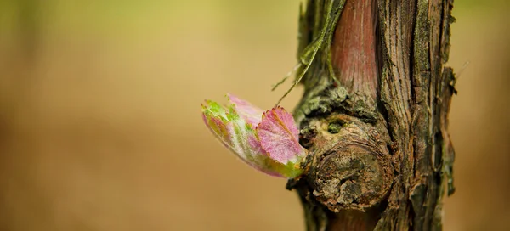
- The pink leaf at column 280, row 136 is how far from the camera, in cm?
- roughly 21.5 cm
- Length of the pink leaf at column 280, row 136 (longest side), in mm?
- roughly 17 mm
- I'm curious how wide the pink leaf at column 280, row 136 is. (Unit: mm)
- roughly 12 mm
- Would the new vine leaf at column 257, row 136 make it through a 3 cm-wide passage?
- yes
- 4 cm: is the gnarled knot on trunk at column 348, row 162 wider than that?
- no
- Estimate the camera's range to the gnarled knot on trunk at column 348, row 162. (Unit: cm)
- roughly 21.1 cm
